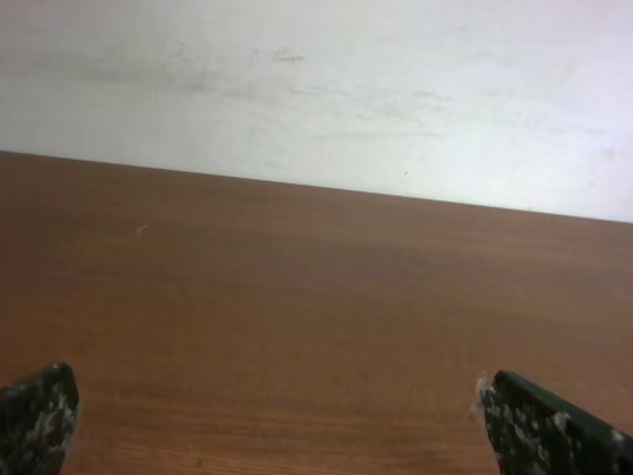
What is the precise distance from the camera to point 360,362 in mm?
339

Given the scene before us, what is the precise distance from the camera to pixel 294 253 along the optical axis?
18.23 inches

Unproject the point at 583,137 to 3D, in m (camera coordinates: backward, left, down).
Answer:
(-0.596, -0.359, -0.134)

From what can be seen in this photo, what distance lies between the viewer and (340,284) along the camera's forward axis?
426 mm

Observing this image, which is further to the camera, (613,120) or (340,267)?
(613,120)

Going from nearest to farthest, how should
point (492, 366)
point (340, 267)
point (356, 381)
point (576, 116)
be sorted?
point (356, 381) → point (492, 366) → point (340, 267) → point (576, 116)

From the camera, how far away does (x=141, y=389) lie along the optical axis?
0.286 meters

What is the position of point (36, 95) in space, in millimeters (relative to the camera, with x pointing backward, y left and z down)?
(-565, 387, -196)

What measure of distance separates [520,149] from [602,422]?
23.61 inches

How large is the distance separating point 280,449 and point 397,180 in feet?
1.459

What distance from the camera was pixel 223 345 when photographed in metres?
0.334

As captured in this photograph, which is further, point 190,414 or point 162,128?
point 162,128

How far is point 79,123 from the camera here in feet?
1.917

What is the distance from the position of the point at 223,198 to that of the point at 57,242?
0.204 m

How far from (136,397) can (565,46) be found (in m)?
0.604

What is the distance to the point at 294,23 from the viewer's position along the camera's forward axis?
52.5 cm

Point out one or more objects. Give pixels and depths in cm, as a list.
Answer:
- pale wall (303, 93): 56.7 cm

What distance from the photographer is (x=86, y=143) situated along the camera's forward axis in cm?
59.9
